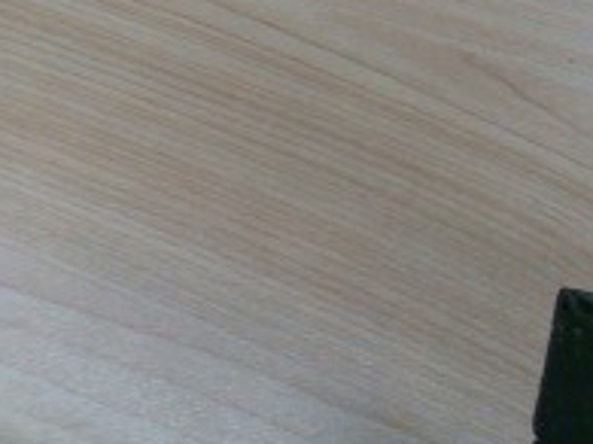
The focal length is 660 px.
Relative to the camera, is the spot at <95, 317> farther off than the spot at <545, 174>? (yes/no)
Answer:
no
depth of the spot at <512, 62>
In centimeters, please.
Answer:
18.5 centimetres
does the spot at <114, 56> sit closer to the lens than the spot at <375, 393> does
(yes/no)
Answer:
no
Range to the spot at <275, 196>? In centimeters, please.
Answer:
15.7 centimetres
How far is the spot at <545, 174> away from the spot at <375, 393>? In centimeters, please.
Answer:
7.1 centimetres
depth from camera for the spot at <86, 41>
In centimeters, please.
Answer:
17.1 centimetres
